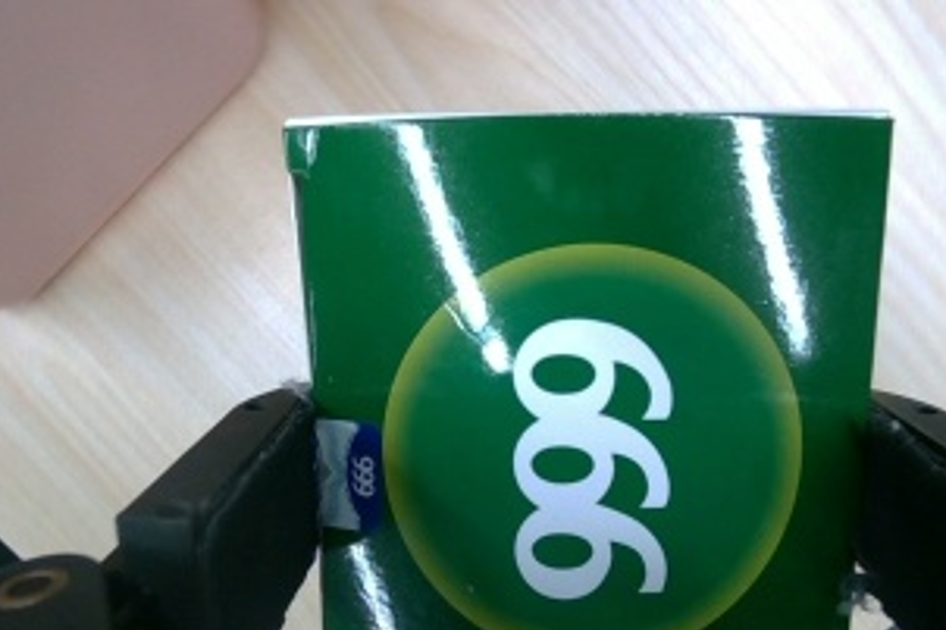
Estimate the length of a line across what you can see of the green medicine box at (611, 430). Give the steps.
True span ≈ 6.9 cm
Endpoints: (330, 430), (856, 430)
Span in pixels = 856 - 330 = 526 px
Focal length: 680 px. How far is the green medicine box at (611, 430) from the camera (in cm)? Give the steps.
Distance from the camera = focal length × true span / span in pixels = 680 × 6.9 / 526 = 8.9 cm
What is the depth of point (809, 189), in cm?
8.1
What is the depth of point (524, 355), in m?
0.087
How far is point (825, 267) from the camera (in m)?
0.083
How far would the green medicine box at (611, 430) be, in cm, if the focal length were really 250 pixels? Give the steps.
Distance from the camera = focal length × true span / span in pixels = 250 × 6.9 / 526 = 3.3 cm
